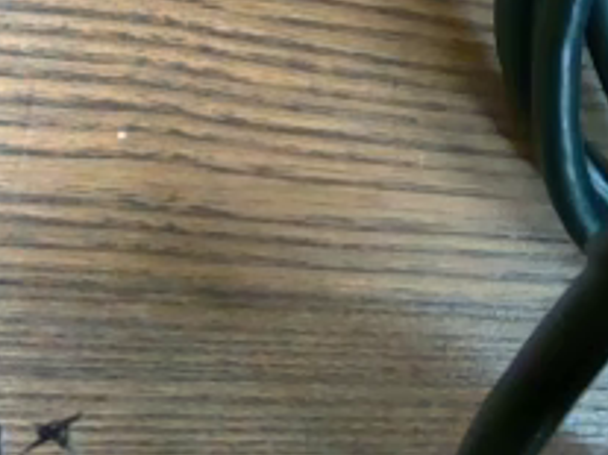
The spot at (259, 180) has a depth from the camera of 124 mm.
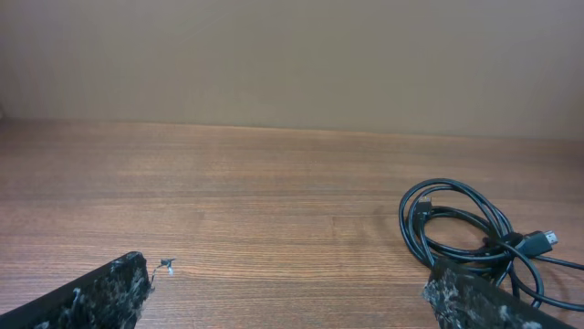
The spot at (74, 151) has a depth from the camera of 493 mm.
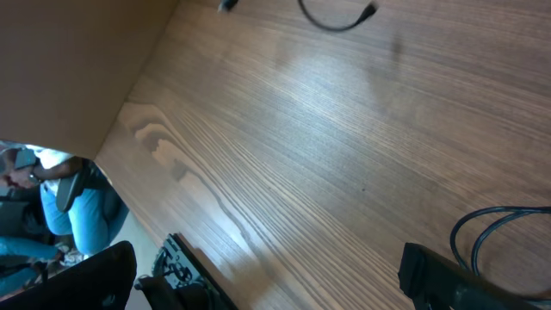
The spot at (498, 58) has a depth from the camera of 367 mm.
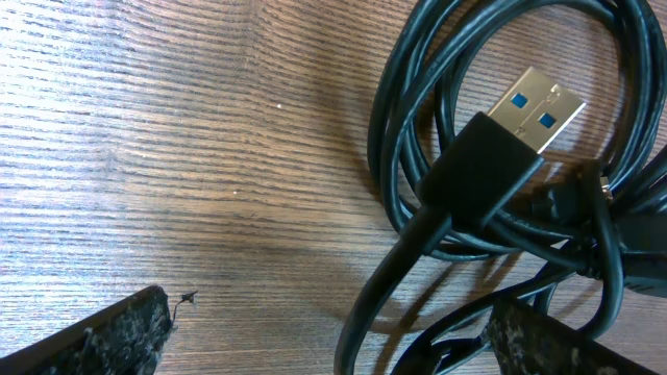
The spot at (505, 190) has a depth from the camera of 80 mm.
